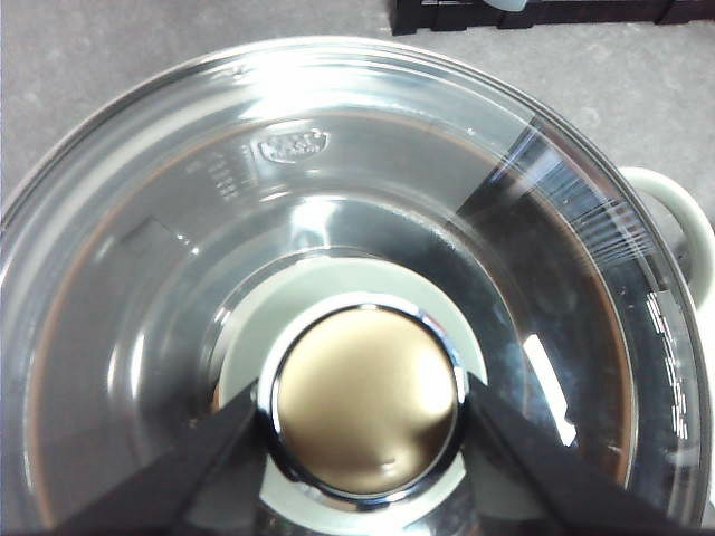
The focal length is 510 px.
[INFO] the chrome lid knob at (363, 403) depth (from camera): 4 inches.
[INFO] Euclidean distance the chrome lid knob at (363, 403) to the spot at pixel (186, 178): 5 inches.
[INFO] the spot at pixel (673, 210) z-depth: 8 inches.
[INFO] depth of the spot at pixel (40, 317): 7 inches.
